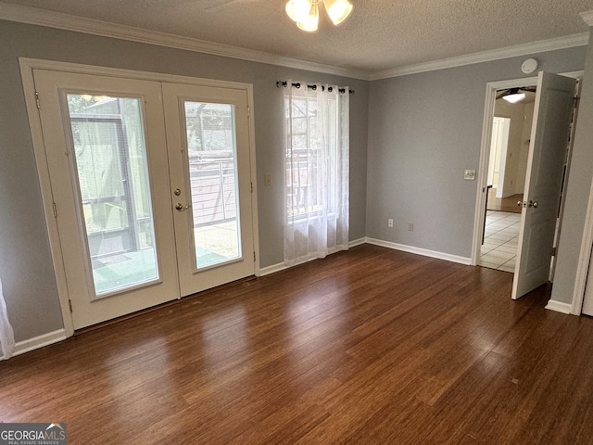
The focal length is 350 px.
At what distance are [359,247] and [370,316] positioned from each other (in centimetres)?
214

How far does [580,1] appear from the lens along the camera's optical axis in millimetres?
2316

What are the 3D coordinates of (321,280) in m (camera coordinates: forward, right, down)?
(3.89, 0.28, 0.65)

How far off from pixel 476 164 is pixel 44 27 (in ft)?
13.8

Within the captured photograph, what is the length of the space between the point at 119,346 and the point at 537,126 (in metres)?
3.79

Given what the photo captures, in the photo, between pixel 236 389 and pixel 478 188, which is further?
pixel 478 188

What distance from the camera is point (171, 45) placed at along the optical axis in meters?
2.98

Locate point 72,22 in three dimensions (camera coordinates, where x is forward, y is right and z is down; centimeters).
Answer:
(247, -159, -142)

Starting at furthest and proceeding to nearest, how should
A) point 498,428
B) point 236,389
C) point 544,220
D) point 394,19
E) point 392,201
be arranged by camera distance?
point 392,201 → point 544,220 → point 394,19 → point 236,389 → point 498,428

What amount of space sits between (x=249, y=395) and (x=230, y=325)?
2.89 ft

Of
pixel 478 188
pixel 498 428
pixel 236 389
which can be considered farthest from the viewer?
pixel 478 188

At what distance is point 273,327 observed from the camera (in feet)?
9.43

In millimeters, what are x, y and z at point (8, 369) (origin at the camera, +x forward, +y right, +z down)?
(2371, -1958, 999)

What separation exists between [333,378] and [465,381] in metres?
0.82

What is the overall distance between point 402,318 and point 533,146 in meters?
1.83

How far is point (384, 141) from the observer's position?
4867 mm

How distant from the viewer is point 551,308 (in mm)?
3086

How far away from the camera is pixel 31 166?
8.04ft

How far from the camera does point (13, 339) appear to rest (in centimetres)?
249

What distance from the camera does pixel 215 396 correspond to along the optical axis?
2.09 m

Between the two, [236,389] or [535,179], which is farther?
[535,179]

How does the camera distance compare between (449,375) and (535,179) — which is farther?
(535,179)

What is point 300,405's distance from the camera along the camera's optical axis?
201 cm
